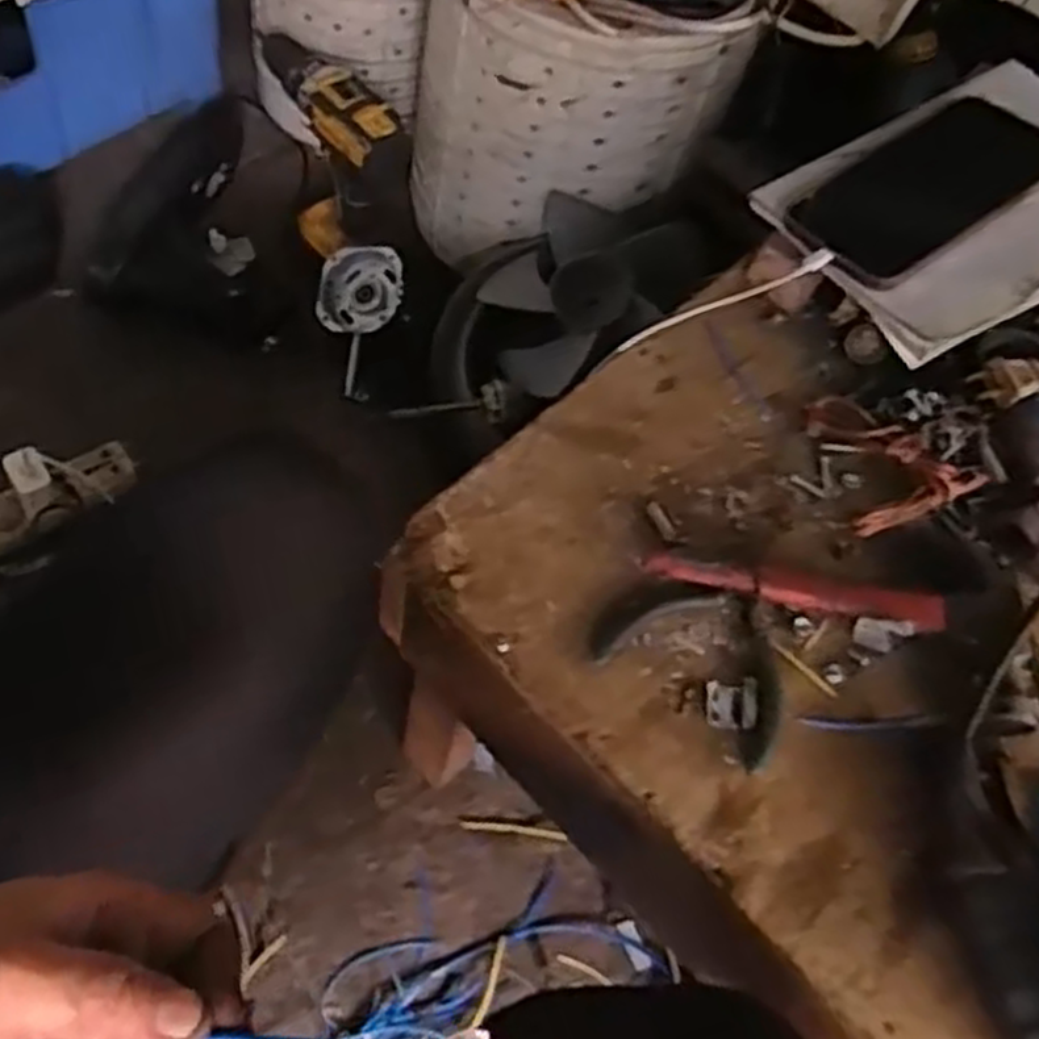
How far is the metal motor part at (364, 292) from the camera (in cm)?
93.9
